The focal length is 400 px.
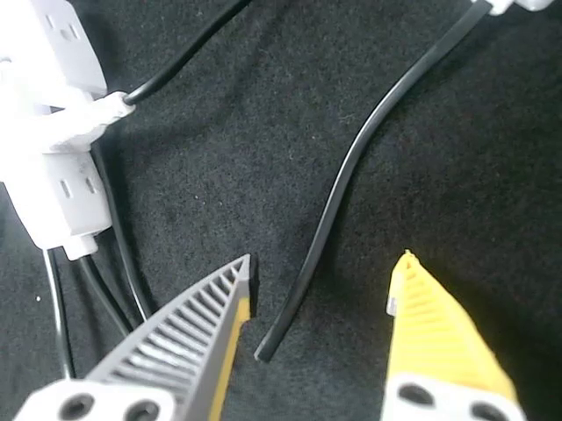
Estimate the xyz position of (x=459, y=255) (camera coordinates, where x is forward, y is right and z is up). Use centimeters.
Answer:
(12.3, 5.8, -1.6)

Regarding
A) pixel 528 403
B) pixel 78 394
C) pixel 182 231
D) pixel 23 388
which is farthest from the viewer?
pixel 23 388

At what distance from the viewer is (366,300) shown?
0.132 meters

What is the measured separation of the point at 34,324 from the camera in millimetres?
184

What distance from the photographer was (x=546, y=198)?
4.58 inches

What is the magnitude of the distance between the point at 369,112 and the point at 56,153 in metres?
0.117

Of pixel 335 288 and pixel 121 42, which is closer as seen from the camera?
pixel 335 288

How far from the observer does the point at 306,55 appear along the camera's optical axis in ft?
0.481

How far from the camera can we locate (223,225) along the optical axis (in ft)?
0.502

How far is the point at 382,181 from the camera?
13.3cm

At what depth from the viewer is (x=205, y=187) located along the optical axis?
0.157 m

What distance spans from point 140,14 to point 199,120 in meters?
0.059

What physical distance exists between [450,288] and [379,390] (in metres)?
0.040

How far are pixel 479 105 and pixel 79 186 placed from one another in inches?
5.77

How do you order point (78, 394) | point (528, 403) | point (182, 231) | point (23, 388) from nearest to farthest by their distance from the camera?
point (78, 394) → point (528, 403) → point (182, 231) → point (23, 388)

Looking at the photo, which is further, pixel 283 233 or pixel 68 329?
pixel 68 329

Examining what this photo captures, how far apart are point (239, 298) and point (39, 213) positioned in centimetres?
8.9

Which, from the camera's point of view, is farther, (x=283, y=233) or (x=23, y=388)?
(x=23, y=388)

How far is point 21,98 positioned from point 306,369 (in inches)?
5.97

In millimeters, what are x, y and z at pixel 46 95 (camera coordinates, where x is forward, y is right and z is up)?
(160, -90, 44)

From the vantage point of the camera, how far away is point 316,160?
14.2cm

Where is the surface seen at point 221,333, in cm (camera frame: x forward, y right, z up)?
(9.5, -1.2, -3.1)

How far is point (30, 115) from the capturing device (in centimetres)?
16.0
